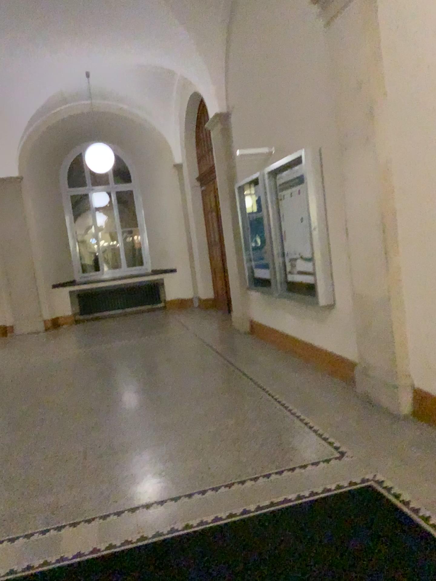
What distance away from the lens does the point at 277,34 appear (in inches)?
196

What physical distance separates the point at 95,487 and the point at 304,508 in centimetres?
135

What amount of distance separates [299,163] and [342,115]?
992 millimetres

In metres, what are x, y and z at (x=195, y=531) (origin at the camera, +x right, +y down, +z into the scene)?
(-0.11, 1.27, 2.48)

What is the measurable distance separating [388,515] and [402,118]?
2.45 m

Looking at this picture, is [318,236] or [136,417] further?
[318,236]

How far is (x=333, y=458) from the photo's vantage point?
3.09 m

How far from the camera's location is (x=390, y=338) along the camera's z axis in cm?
363

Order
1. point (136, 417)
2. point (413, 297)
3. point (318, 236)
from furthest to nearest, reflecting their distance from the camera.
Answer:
point (318, 236), point (136, 417), point (413, 297)

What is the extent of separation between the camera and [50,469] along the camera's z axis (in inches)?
135

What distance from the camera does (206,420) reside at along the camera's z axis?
4.06 meters

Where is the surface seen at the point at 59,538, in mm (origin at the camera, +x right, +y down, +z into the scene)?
(-838, 1347, 2566)

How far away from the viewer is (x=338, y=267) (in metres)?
4.47

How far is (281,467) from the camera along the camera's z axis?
3055 mm

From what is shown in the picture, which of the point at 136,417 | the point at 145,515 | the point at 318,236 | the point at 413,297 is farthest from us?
the point at 318,236

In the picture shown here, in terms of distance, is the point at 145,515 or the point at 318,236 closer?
the point at 145,515

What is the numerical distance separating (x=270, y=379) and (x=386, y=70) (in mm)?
3020

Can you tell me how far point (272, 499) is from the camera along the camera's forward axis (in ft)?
8.86

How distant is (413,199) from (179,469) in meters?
2.39

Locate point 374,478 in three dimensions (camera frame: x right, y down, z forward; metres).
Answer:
(0.91, 1.12, 2.79)

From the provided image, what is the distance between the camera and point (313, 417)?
3.82m

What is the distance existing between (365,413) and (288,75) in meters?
3.29
